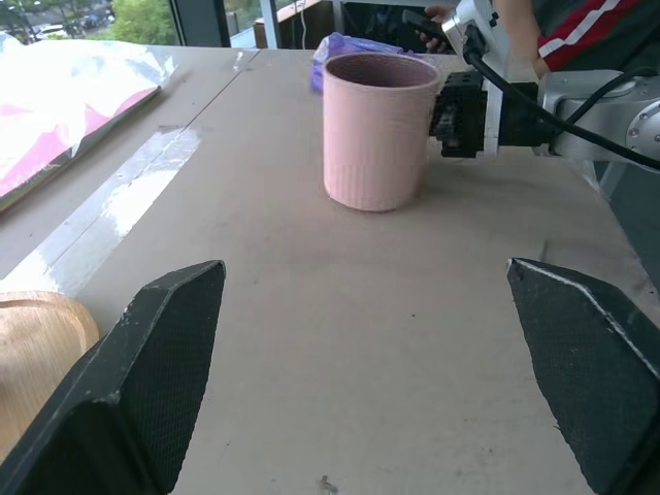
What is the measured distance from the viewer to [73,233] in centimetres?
31.1

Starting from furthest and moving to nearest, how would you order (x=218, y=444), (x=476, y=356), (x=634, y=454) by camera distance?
1. (x=476, y=356)
2. (x=218, y=444)
3. (x=634, y=454)

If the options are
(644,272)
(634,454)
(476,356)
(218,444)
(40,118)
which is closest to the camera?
(634,454)

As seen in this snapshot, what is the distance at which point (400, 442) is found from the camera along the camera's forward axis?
0.192 meters

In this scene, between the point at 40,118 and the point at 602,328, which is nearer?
the point at 602,328

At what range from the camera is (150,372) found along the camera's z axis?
0.211 feet

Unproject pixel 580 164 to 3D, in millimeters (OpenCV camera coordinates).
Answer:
(229, -78, 370)

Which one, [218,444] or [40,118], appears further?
[40,118]

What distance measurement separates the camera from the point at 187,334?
77 mm

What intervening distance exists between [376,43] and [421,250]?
299mm

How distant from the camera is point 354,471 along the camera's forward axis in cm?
18.2

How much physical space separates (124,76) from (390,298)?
477mm

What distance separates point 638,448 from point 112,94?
22.38 inches

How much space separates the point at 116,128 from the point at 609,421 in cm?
50.4

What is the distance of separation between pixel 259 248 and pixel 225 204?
0.215 ft

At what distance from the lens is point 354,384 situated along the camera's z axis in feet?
0.704

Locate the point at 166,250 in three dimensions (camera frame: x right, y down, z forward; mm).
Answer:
(-118, 0, 295)

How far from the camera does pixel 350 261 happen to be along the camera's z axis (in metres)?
0.282

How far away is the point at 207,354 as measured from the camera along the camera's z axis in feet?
0.286

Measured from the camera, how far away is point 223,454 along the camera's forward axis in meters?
0.188

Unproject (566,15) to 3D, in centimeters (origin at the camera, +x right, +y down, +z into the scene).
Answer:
(49.3, -48.8, 83.8)

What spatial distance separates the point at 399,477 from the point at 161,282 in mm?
152

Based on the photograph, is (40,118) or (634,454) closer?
(634,454)
